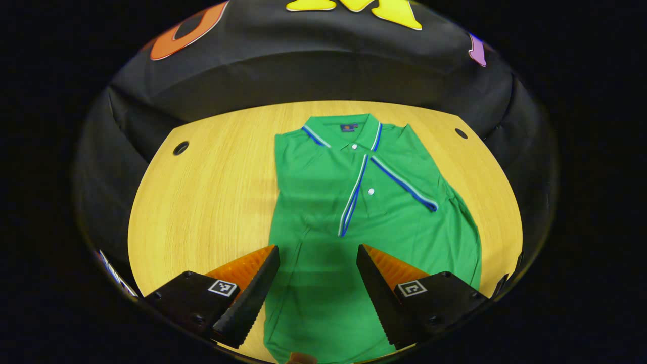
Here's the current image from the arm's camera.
Camera distance of the surface at column 337, row 305, in m?
Roughly 0.151 meters from the viewpoint.
Could you work out the distance between the surface at column 265, row 125 and the surface at column 223, row 156, in m?
Roughly 0.126 meters in a straight line.
how far away is the surface at column 387, row 79 from the surface at column 388, row 191
(in m)
Best guess: 0.354 meters.
Which is closest to the camera between the surface at column 234, row 139 and the surface at column 258, row 242?
The surface at column 258, row 242 sits closer.
